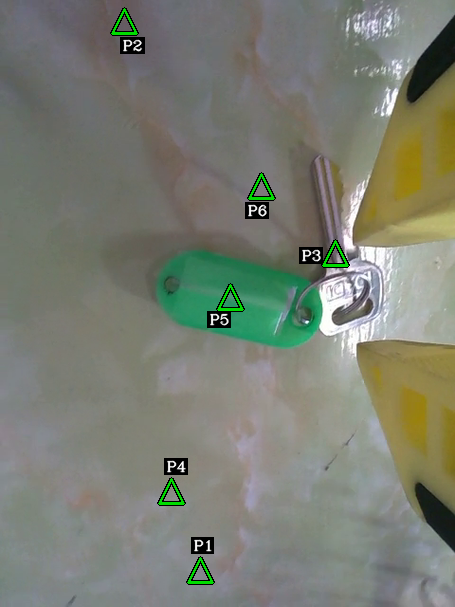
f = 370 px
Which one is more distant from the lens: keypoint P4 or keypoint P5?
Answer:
Keypoint P4.
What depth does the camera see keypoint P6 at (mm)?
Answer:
Approximately 101 millimetres.
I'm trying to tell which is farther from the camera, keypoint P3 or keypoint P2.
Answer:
Keypoint P3.
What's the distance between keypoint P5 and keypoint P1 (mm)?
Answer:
Approximately 118 millimetres.
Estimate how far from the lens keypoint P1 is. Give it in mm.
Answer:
Approximately 147 millimetres.
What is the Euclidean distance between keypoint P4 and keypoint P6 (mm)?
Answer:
Approximately 108 millimetres.
